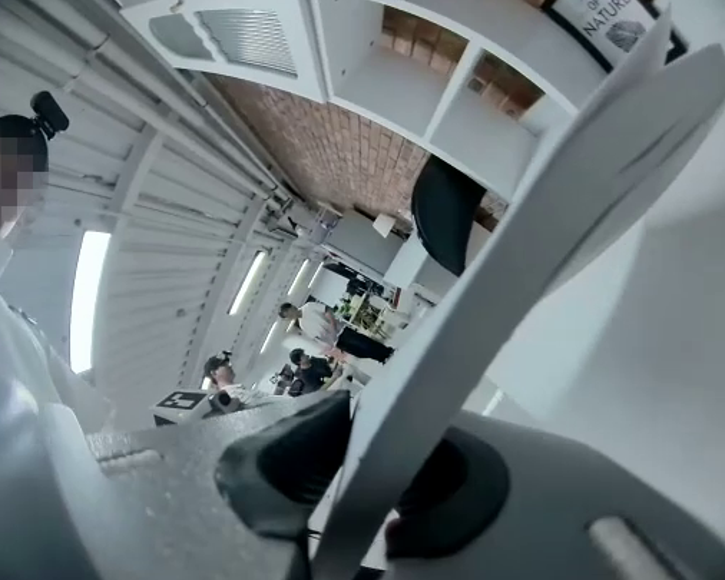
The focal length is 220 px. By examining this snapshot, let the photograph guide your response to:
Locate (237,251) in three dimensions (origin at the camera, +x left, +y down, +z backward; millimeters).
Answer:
(1861, -575, -2955)

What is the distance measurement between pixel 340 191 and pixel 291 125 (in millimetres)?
981

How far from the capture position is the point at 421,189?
46.5 cm

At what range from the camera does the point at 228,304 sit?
3.33 m

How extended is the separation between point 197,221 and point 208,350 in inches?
89.83

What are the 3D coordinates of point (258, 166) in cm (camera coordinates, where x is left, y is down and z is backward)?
(110.5, -131.0, -201.2)

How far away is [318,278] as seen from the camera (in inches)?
160.78

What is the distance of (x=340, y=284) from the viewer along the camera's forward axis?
13.371 feet

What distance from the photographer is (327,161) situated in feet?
5.11

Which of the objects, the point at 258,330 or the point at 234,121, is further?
the point at 258,330

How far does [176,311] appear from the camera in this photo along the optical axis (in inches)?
96.80

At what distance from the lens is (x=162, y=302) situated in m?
2.13

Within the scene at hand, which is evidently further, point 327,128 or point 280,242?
point 280,242

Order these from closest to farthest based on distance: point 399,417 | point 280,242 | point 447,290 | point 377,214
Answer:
point 399,417
point 447,290
point 377,214
point 280,242

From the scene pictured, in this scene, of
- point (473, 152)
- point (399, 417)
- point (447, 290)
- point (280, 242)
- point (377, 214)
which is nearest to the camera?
point (399, 417)

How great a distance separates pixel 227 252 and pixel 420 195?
10.886 feet

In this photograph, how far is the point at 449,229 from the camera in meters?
0.48

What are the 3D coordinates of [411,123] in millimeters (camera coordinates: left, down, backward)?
(-108, -368, -406)

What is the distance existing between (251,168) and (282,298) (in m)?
2.57

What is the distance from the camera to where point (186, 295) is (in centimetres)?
253.7

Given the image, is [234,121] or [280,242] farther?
[280,242]

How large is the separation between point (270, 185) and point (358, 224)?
4.023 feet

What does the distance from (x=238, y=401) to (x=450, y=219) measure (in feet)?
1.78
